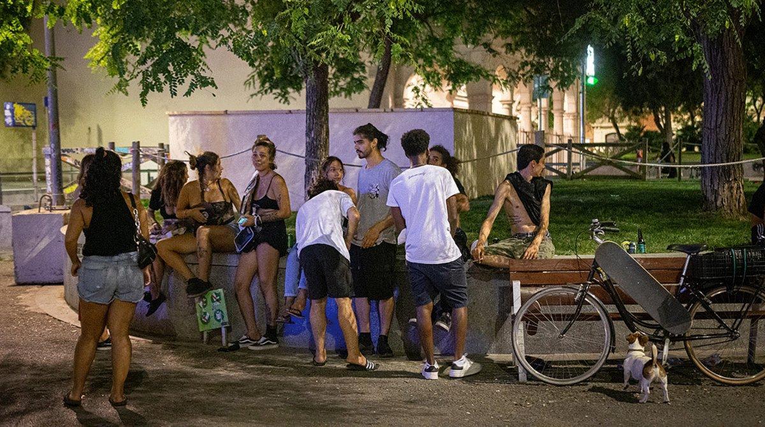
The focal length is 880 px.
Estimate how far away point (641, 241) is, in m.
7.652
